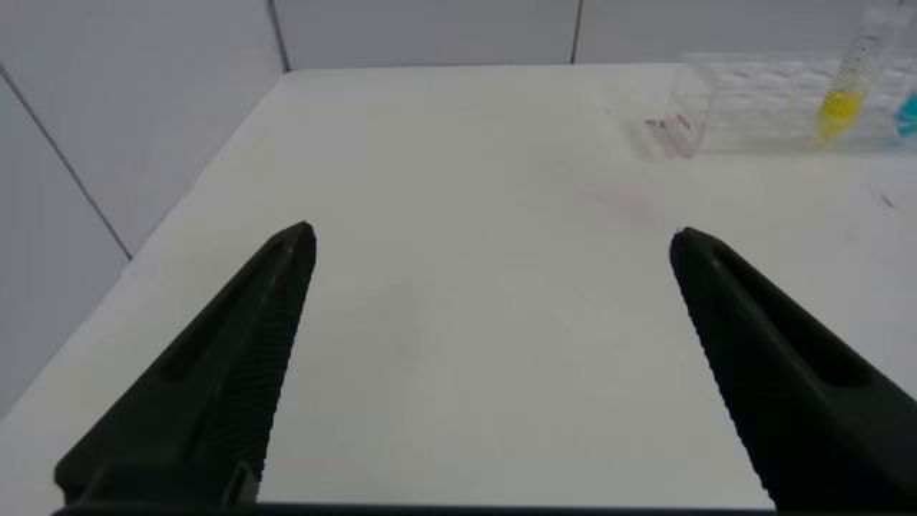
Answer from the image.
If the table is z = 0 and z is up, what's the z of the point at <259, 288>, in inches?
It's 6.8in up.
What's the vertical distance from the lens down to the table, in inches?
It's 9.3in up.
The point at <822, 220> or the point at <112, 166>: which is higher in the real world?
The point at <112, 166> is higher.
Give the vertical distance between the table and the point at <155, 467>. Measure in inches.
Its height is 7.0in.
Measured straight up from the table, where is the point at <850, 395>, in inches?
Its height is 6.8in.
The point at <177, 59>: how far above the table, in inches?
It's 3.8in up.
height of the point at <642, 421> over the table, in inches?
Its height is 0.0in.
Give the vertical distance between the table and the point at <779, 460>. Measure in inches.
It's 6.2in up.
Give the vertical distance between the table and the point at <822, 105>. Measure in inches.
Its height is 1.4in.
